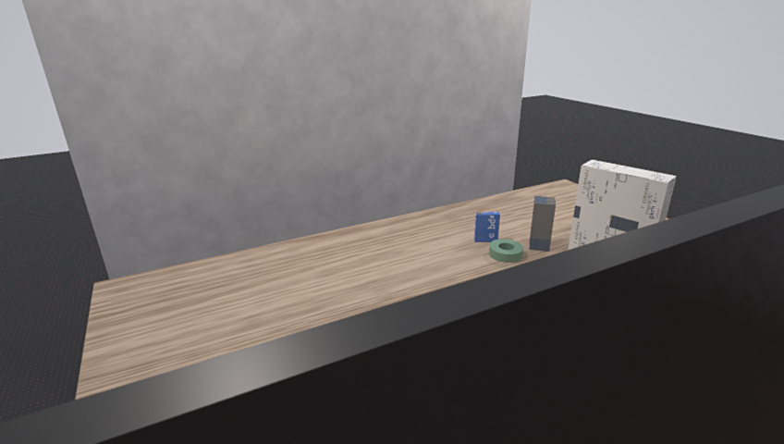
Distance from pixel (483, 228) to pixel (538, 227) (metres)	0.11
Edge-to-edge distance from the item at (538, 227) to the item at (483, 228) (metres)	0.06
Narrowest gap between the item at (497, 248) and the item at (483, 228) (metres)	0.02
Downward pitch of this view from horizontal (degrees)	24
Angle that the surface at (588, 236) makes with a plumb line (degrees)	0
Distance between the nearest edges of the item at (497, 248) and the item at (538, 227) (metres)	0.02
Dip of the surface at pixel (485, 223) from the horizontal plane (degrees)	90
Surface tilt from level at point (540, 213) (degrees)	90
